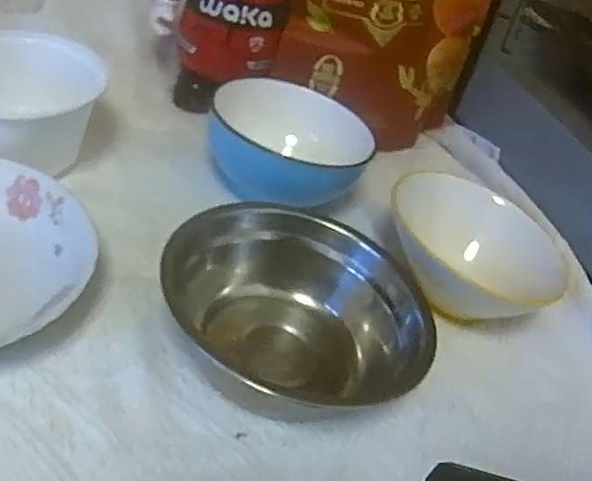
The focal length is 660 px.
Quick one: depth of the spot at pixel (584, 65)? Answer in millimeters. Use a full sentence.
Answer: The distance between the lens and the spot at pixel (584, 65) is 624 millimeters.
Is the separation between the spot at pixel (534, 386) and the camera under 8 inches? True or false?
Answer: false
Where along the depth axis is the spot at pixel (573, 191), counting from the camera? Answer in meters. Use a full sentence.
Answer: From the lens, the spot at pixel (573, 191) is about 0.604 meters away.
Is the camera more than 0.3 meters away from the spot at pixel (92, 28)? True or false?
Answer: true
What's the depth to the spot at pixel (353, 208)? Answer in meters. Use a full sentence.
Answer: Looking through the camera, the spot at pixel (353, 208) is about 0.594 meters away.
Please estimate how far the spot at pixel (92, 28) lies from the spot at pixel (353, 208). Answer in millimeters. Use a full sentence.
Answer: The direct distance between the spot at pixel (92, 28) and the spot at pixel (353, 208) works out to 307 millimeters.
